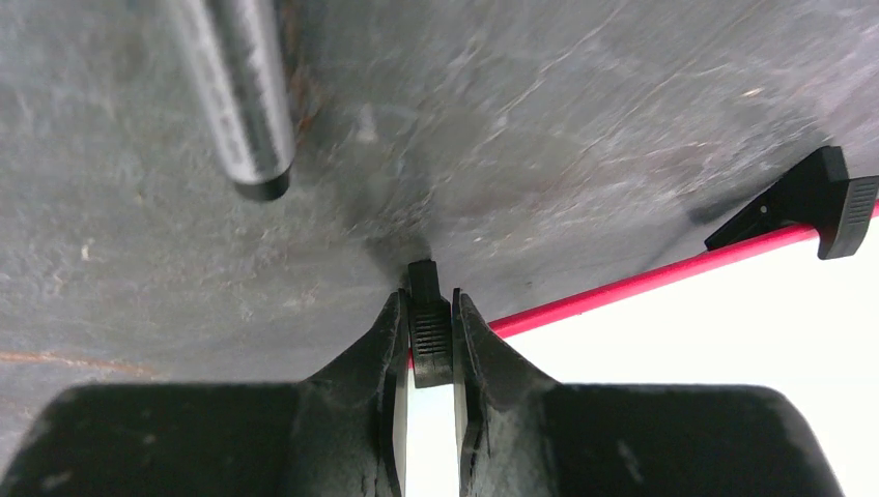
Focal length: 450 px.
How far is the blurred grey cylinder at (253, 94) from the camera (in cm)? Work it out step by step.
Physical span ≈ 1.1 cm
Endpoints: (199, 103), (287, 89)
Span in the image = √((287 - 199)² + (103 - 89)²) = 89 px
Depth = focal length · physical span / span in the image = 450 · 1.1 / 89 = 5.6 cm
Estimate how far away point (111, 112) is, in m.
0.060
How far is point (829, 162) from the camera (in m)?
0.161
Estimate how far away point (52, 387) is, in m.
0.144
